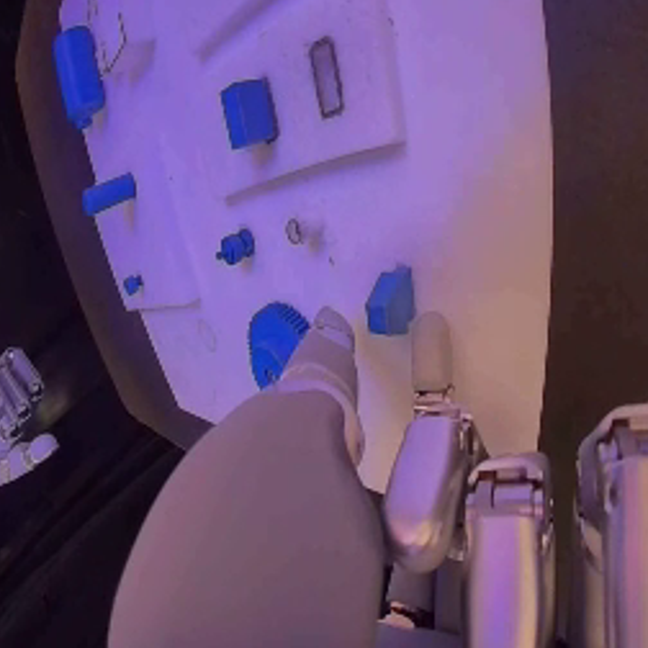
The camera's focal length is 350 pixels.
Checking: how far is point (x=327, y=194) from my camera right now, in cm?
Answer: About 16.5 centimeters.
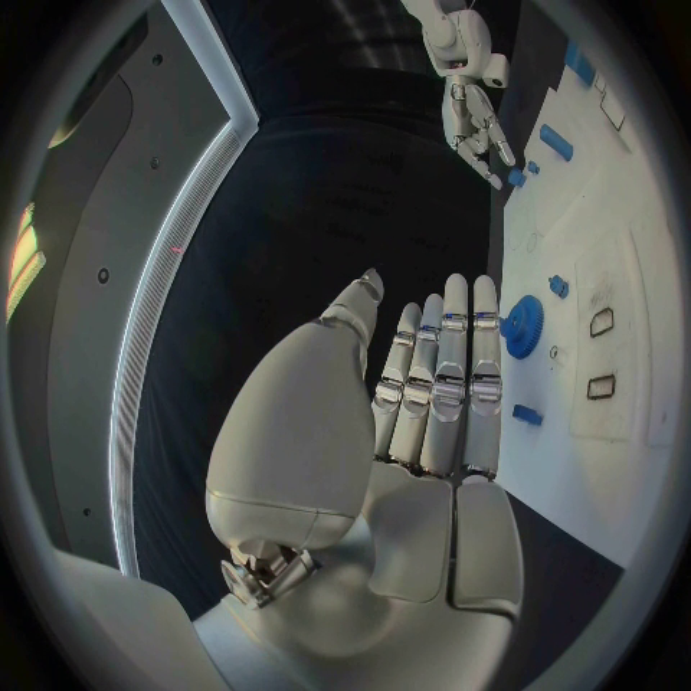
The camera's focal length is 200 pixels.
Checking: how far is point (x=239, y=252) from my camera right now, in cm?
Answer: About 71.4 centimeters.
